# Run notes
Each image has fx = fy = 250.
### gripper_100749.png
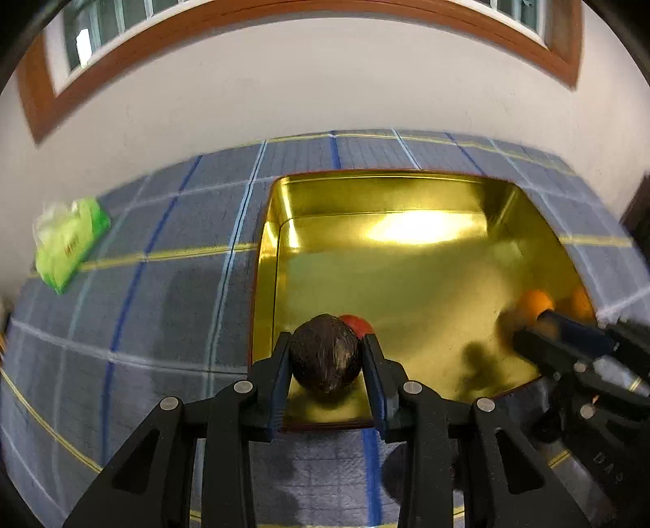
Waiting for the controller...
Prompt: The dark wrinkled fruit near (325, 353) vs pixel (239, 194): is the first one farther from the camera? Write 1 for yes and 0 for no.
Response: 0

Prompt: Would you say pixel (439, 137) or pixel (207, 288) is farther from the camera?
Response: pixel (439, 137)

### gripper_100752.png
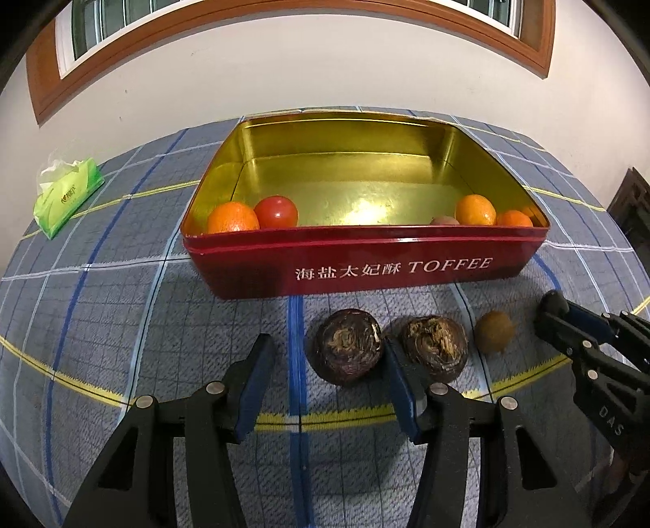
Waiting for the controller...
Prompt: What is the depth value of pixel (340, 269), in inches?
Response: roughly 5 inches

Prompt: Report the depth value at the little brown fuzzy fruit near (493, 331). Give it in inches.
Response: roughly 4 inches

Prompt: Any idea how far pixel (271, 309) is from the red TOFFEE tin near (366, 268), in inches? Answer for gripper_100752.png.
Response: roughly 2 inches

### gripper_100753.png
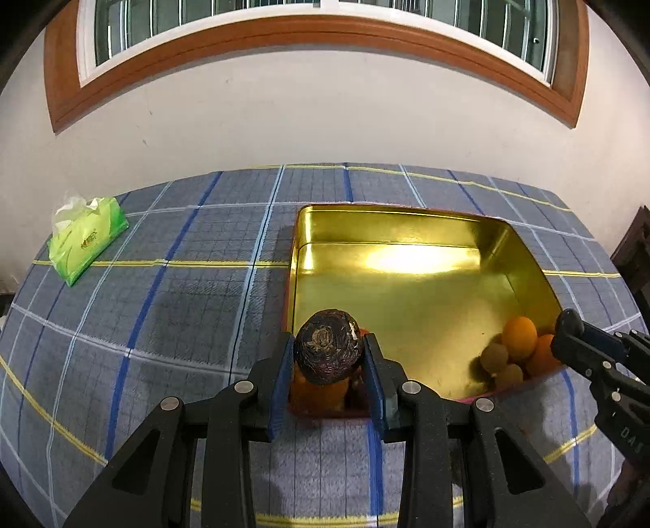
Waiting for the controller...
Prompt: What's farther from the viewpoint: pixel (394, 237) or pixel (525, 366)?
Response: pixel (394, 237)

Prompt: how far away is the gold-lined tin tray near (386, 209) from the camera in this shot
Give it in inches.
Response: roughly 9 inches

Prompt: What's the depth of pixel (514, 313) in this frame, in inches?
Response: roughly 8 inches

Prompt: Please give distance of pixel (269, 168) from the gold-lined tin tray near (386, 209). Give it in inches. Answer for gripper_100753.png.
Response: roughly 10 inches

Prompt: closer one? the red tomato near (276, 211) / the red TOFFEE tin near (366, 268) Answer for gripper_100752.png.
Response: the red TOFFEE tin

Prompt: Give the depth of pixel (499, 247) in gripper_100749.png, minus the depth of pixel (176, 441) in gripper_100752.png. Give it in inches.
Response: 4 inches

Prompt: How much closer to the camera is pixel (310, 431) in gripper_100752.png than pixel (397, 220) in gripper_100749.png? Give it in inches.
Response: 5 inches

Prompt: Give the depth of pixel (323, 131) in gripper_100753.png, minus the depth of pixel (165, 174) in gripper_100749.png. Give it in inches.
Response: 6 inches

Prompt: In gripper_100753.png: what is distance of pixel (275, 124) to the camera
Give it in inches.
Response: roughly 17 inches

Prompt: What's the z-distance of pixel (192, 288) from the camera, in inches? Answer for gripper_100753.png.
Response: roughly 9 inches

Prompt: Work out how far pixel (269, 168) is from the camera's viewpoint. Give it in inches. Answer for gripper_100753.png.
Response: roughly 15 inches

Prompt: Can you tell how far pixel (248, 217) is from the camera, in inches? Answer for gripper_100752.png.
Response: roughly 5 inches

